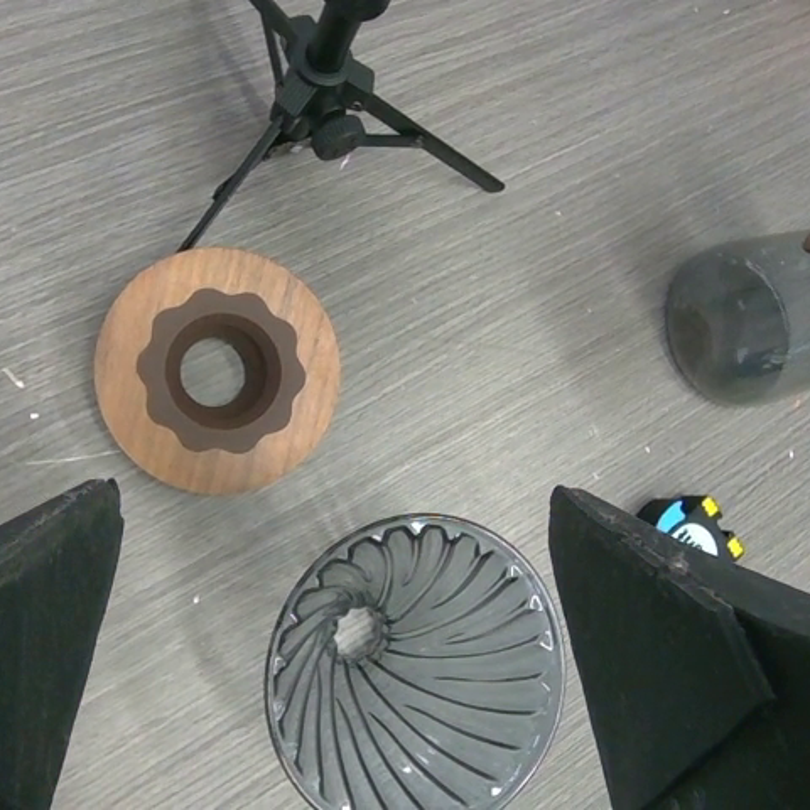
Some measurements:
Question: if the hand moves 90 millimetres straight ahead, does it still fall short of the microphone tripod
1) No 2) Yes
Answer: 2

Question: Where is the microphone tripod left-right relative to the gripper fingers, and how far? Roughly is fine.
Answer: Left 6 millimetres.

